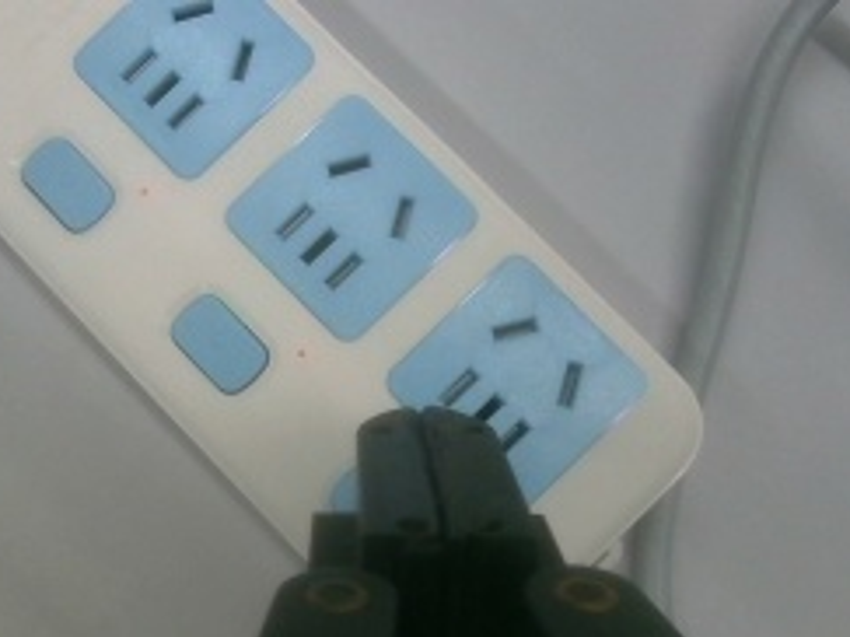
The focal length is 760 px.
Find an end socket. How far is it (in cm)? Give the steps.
Pixel: (512, 376)
Edge pixels: (451, 315), (585, 449)
Size in pixels = sqrt((585 - 451)^2 + (449 - 315)^2) = 190 px
Physical size ≈ 3.3 cm
Distance = focal length * physical size / size in pixels = 760 * 3.3 / 190 = 13.2 cm
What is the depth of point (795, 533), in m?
0.16
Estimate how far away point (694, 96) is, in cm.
16.4
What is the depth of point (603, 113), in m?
0.17
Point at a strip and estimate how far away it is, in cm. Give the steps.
Pixel: (138, 225)
Edge pixels: (142, 387), (414, 115)
Size in pixels = sqrt((414 - 142)^2 + (387 - 115)^2) = 385 px
Physical size ≈ 7.0 cm
Distance = focal length * physical size / size in pixels = 760 * 7.0 / 385 = 13.8 cm
